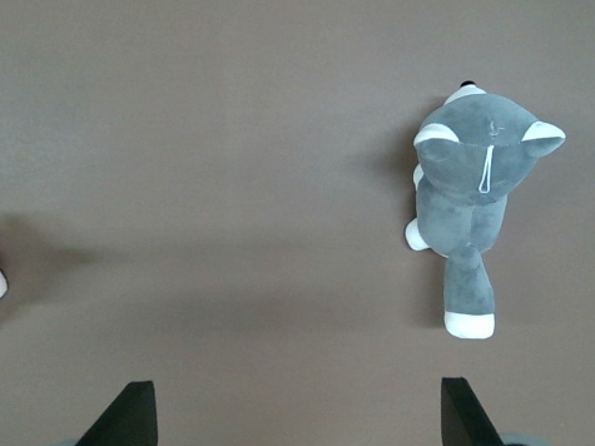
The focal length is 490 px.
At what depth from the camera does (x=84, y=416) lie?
2.198 feet

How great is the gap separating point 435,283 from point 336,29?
0.341m

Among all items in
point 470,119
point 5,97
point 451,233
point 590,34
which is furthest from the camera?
point 5,97

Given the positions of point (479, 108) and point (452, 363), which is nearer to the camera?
point (479, 108)

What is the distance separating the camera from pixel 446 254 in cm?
54.1

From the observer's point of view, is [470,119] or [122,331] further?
[122,331]

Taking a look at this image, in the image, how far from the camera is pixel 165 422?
66.2 centimetres

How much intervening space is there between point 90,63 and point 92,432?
0.592m

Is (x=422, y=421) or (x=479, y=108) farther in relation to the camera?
(x=422, y=421)

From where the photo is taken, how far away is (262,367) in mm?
642

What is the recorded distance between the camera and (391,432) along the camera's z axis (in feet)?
2.092

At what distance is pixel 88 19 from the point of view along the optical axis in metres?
0.610

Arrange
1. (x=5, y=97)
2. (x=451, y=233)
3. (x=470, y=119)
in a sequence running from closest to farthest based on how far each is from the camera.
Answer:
(x=470, y=119)
(x=451, y=233)
(x=5, y=97)

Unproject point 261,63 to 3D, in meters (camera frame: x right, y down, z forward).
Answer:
(-0.044, -0.198, 0.598)

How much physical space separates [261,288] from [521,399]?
369 mm

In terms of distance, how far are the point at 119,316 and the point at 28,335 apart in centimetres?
12.6

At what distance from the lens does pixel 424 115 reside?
0.589 meters

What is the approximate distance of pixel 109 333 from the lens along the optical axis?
2.145 ft

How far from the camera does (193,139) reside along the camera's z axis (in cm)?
61.6

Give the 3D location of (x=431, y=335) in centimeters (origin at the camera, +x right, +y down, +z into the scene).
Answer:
(17.3, 14.5, 61.8)

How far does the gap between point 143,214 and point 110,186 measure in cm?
5.5

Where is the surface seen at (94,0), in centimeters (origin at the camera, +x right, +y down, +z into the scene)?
(-25.1, -27.6, 60.7)

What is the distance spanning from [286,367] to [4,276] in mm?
386
